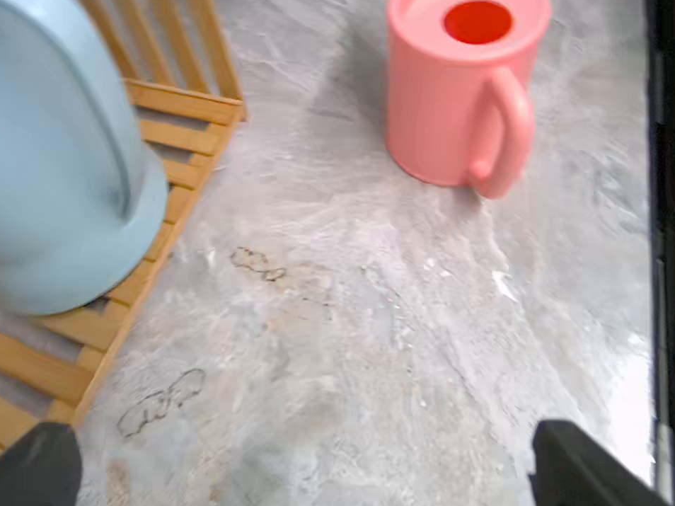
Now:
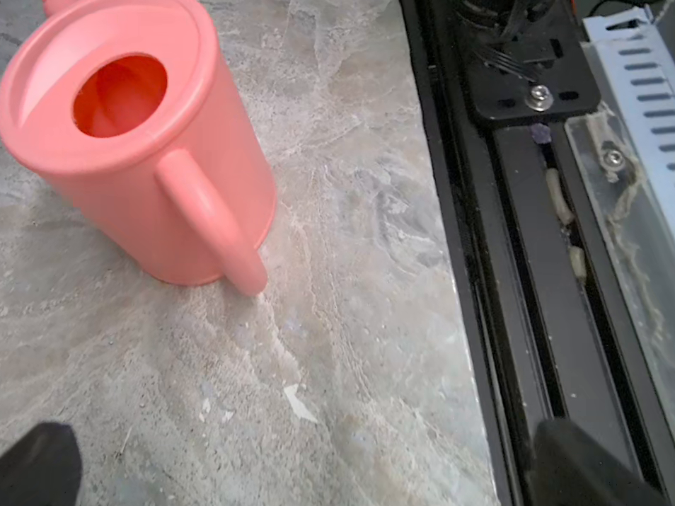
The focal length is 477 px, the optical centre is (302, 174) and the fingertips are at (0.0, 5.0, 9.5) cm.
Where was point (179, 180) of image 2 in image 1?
[508, 87]
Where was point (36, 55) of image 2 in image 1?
out of view
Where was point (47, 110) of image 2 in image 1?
[425, 15]
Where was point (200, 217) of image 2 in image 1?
[513, 114]
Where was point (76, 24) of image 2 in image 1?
out of view
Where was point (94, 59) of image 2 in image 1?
out of view
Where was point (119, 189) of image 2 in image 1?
[458, 80]
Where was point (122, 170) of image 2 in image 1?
[467, 67]
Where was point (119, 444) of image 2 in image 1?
[362, 263]
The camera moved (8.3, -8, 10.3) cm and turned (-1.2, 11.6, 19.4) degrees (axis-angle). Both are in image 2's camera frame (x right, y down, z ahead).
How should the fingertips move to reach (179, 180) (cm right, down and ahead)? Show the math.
In image 1: (508, 87)
Lens distortion: small
With the camera's turn undone = (508, 87) rotated by (1.2, -11.6, -19.4) degrees = (365, 37)
Shift in x = 365 - 179 = 186 px
Pixels from centre = 365 - 302 = 63 px
Depth = (focal length × move right - pixels from centre × move ahead) / shift = (477 × 8.3 - 63 × 10.3) / 186 = (3959.1 - 648.9) / 186 = 3310.2 / 186 = 17.8 cm
Right of the camera = (x - centre x) × depth / focal length = (179 - 302) × 17.8 / 477 = -4.6 cm
Down from the camera = (y - centre y) × depth / focal length = (180 - 174) × 17.8 / 477 = 0.2 cm
Offset = (right, down, depth) - fingertips = (-4.6, 0.2, 17.8) - (0.0, 5.0, 9.5) = (-4.6, -4.8, 8.3) cm
Would the fingertips close on that exact spot? no
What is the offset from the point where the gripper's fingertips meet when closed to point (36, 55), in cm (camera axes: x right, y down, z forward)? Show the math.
In image 1: out of view, so can't triangulate
Depth by eye ≈ 20.3 cm
Right of the camera ≈ -11.3 cm
Down from the camera ≈ -4.8 cm
Offset = (right, down, depth) - fingertips = (-11.3, -4.8, 20.3) - (0.0, 5.0, 9.5) = (-11.3, -9.8, 10.8) cm
Would the fingertips close on that exact spot? no
